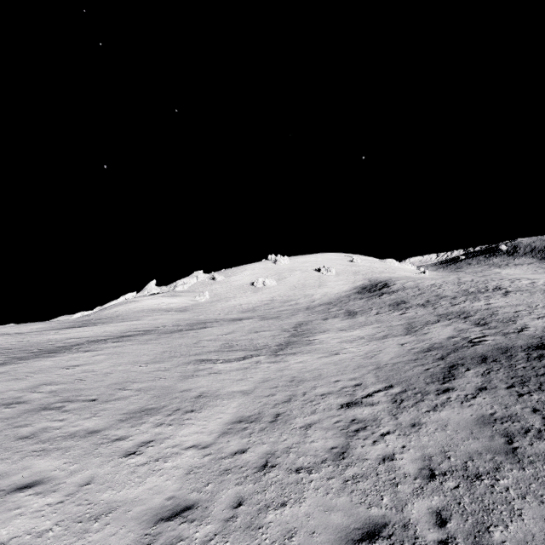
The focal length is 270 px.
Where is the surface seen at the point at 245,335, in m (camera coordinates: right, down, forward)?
(-2.64, 6.17, 26.84)

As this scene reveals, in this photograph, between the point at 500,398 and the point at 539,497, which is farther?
the point at 500,398

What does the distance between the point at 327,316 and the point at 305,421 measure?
89.3ft

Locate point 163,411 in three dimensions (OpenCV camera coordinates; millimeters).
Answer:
(-4386, 5580, 10922)

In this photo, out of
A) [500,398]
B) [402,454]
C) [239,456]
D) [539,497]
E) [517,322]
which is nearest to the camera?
[539,497]

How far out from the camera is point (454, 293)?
37.2 metres

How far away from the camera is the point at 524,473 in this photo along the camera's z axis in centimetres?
609

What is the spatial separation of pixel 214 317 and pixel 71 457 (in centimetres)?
3910

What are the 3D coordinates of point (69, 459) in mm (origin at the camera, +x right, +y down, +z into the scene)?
(-5986, 5509, 8031)

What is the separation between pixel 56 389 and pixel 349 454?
1401 centimetres

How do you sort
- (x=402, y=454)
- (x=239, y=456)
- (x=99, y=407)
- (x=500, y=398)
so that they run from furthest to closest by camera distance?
1. (x=99, y=407)
2. (x=500, y=398)
3. (x=239, y=456)
4. (x=402, y=454)

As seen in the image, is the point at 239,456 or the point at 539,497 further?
the point at 239,456

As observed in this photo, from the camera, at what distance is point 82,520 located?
5.94 metres

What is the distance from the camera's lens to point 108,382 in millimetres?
14211

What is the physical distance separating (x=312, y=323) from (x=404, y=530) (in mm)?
26716

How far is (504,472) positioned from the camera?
6.20 m

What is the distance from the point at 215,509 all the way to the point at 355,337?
17956 millimetres

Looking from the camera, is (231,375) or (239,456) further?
(231,375)

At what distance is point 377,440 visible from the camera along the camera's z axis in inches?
317

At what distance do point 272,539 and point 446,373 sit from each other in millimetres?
10672

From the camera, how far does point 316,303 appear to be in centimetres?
5759

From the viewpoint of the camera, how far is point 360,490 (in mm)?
6215

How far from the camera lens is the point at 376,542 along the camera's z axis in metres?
4.93
